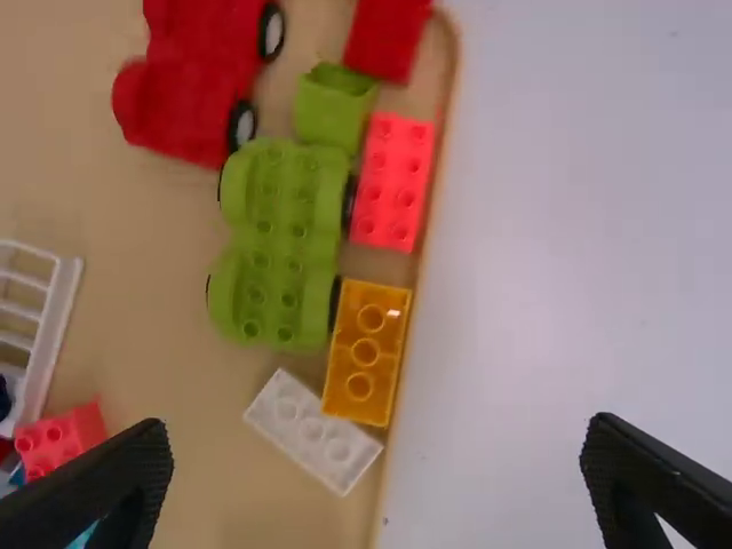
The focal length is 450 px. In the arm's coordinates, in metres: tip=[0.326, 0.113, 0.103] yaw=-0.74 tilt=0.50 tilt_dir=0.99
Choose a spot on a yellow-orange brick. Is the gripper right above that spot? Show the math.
Yellow-orange brick: pixel (366, 349)
Going straight down, the gripper lands at: (398, 364)
Offset right in the image ≈ -0.015 m
Offset up in the image ≈ 0.007 m
Image right, in the arm's axes = (cos(yaw), sin(yaw)) = (cos(-0.74), sin(-0.74)) = (0.738, -0.674)
Image up, in the arm's axes = (-sin(yaw), cos(yaw)) = (0.674, 0.738)
Move = offset right × image right + offset up × image up = -0.015 × (0.738, -0.674) + 0.007 × (0.674, 0.738) = (-0.006, 0.015) m
Goal = tip + move = (0.326, 0.113) + (-0.006, 0.015) = (0.320, 0.128) m
Distance to move = √((-0.006)² + 0.015²) = 0.016 m
Lined up (within 0.02 m)? 0.016 < 0.02, so yes
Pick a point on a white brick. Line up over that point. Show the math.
White brick: pixel (311, 429)
Going straight down, the gripper lands at: (398, 364)
Offset right in the image ≈ -0.043 m
Offset up in the image ≈ -0.034 m
Image right, in the arm's axes = (cos(yaw), sin(yaw)) = (cos(-0.74), sin(-0.74)) = (0.738, -0.674)
Image up, in the arm's axes = (-sin(yaw), cos(yaw)) = (0.674, 0.738)
Move = offset right × image right + offset up × image up = -0.043 × (0.738, -0.674) + (-0.034) × (0.674, 0.738) = (-0.055, 0.004) m
Goal = tip + move = (0.326, 0.113) + (-0.055, 0.004) = (0.271, 0.117) m
Distance to move = √((-0.055)² + 0.004²) = 0.055 m
Lined up already (within 0.02 m)? 0.055 ≥ 0.02, so no
